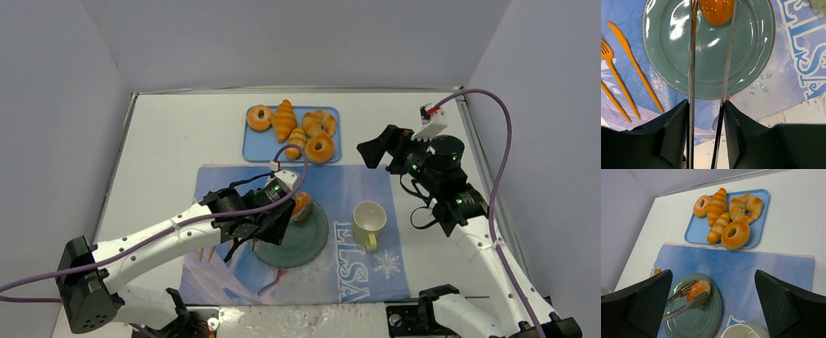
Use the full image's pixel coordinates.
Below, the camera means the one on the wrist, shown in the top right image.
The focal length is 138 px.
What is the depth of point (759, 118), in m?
0.300
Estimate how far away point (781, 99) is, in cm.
28.6
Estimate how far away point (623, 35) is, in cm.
23.6
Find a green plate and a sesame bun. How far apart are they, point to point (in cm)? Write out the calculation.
Green plate: pixel (706, 56), depth ≈ 24.8 cm
Sesame bun: pixel (716, 10), depth ≈ 18.6 cm
Difference across the image ≈ 5.2 cm
Depth difference = 24.8 − 18.6 = 6.2 cm
Distance = √(difference across the image² + depth difference²) = √(5.2² + 6.2²) = 8.1 cm
